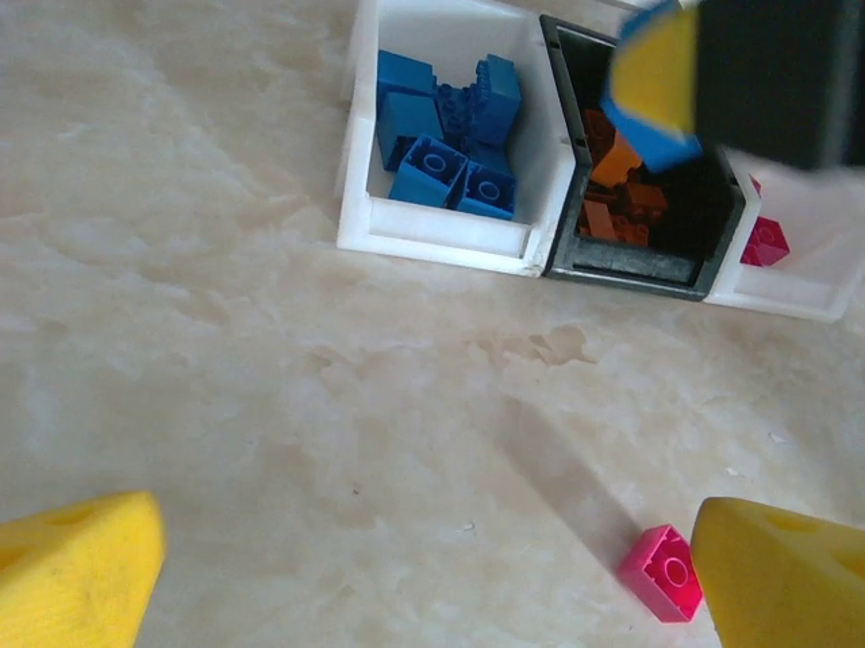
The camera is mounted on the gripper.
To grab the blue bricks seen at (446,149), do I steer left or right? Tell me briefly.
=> Pretty sure it's right.
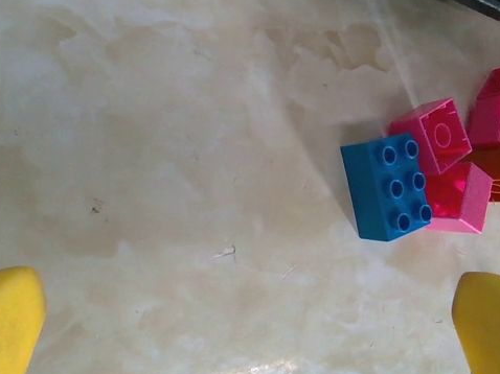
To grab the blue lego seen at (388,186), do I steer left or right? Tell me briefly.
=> Pretty sure it's right.
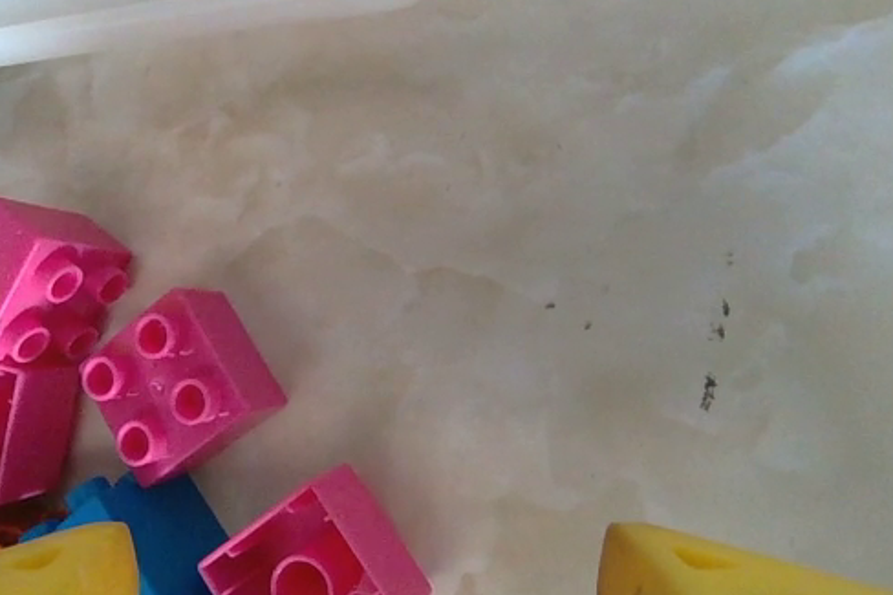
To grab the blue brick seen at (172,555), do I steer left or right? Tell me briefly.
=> Pretty sure it's left.
